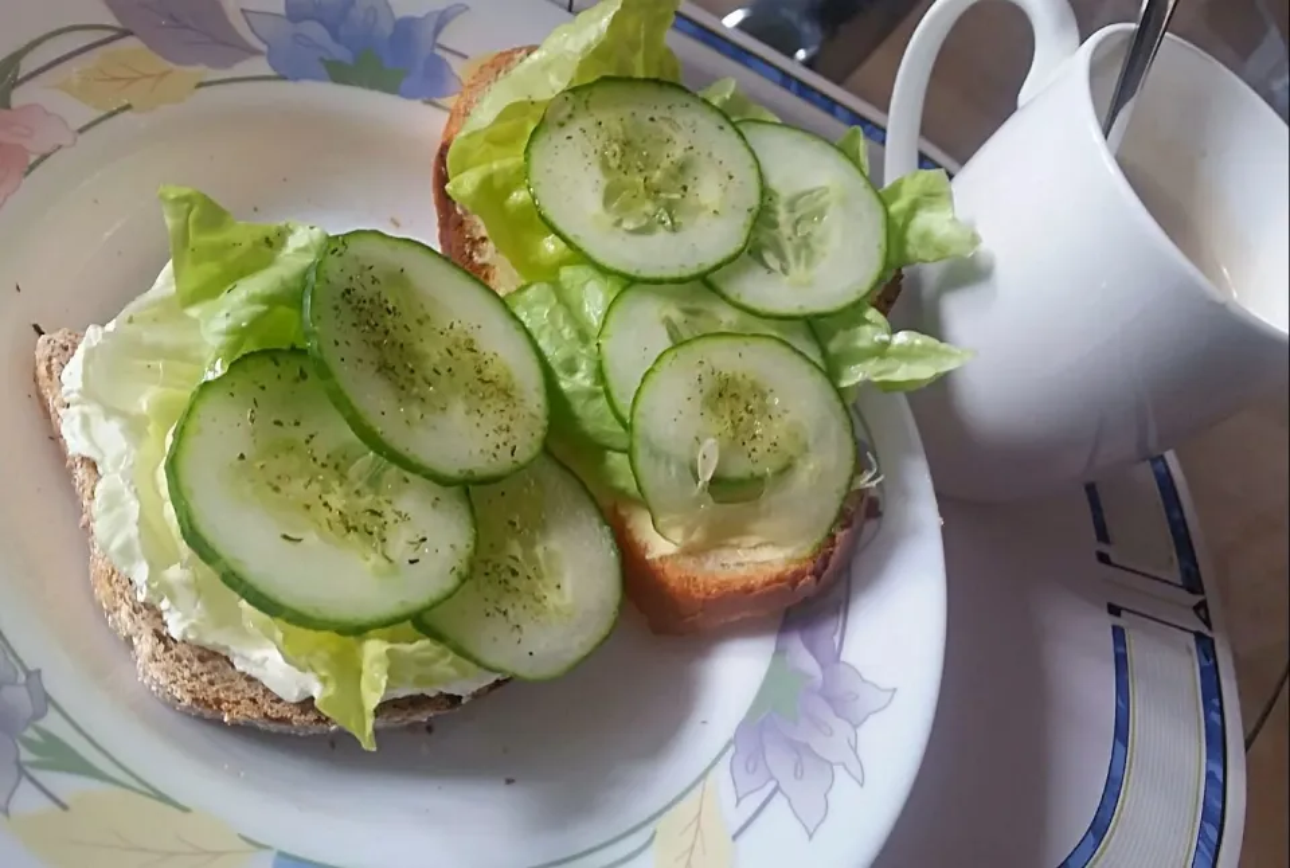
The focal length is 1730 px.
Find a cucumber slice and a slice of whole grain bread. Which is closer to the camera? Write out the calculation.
Cucumber slice: pixel (308, 503), depth: about 28.7 cm
Slice of whole grain bread: pixel (644, 551), depth: about 32.1 cm
Comparison: 28.7 < 32.1
Closer to the camera: cucumber slice
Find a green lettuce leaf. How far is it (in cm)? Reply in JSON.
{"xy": [135, 450], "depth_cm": 29.7}
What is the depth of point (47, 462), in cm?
30.8
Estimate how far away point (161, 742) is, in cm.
29.4
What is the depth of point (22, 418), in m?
0.309
